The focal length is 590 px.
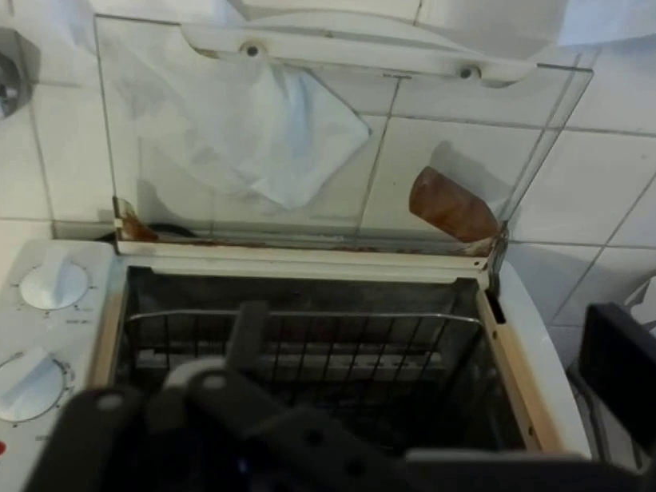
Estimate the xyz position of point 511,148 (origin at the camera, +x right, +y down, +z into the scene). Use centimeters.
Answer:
(13.1, -6.9, 42.1)

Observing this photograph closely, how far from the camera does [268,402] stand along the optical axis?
0.351 ft

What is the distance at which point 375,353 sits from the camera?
506mm

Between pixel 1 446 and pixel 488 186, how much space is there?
356 millimetres

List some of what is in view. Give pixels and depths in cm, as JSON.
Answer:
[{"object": "lowered oven door", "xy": [444, 128], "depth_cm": 40.1}]

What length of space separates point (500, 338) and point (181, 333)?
0.760 ft

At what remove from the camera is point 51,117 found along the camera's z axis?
361mm

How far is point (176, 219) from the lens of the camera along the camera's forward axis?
0.428 metres

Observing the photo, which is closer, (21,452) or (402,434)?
(21,452)

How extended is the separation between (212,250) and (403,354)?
0.655 ft

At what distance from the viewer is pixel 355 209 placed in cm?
44.3

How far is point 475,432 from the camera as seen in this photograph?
45.2 centimetres

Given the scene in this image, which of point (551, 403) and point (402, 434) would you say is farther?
point (402, 434)

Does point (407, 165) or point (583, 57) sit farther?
point (407, 165)

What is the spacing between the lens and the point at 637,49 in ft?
1.234

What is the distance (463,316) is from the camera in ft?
1.564

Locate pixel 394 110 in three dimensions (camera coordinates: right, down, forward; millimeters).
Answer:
(43, -89, 387)

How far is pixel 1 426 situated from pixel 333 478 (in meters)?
0.292
